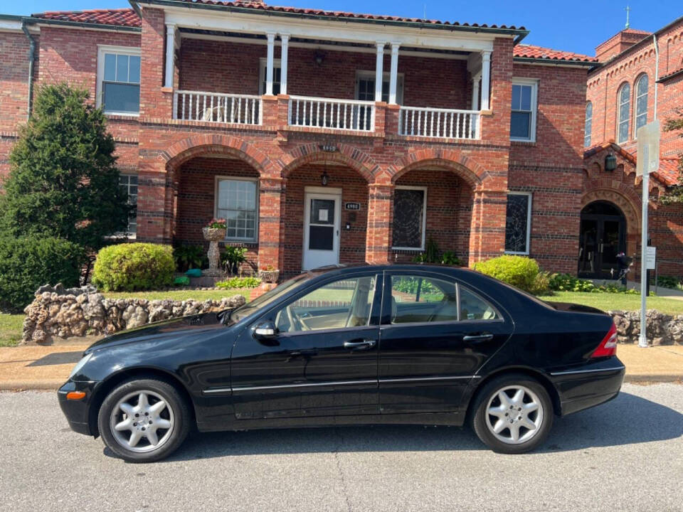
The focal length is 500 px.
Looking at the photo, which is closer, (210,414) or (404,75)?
(210,414)

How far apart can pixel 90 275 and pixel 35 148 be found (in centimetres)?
350

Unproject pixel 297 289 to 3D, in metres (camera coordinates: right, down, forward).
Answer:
(-0.38, 0.28, 4.30)

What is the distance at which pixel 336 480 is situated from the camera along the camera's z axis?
3.74m

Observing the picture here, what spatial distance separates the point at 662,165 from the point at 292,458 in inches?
775

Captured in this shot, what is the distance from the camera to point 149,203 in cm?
1282

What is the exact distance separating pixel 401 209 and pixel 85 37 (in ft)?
35.3

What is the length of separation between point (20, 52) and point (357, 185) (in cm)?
1083

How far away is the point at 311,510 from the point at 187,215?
13.0 meters

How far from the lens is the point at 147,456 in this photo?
13.1 ft

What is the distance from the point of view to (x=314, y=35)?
13312mm

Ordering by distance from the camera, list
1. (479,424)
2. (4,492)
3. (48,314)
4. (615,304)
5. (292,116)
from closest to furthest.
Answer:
(4,492) < (479,424) < (48,314) < (615,304) < (292,116)

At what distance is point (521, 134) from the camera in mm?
16172

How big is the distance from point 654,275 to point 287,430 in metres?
16.9

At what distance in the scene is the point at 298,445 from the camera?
14.4ft

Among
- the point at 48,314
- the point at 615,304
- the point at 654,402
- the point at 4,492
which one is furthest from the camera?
the point at 615,304

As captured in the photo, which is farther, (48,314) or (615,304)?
(615,304)

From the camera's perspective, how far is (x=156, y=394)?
401 centimetres

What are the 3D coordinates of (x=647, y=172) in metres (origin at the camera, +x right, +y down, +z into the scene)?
(5.07, -1.39, 8.37)

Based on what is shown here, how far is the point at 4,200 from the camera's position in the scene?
11312 millimetres

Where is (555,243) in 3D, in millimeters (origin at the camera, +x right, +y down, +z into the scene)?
(6854, -399, 16172)

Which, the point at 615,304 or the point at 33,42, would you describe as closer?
the point at 615,304

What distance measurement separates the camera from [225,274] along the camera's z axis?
13.5 metres
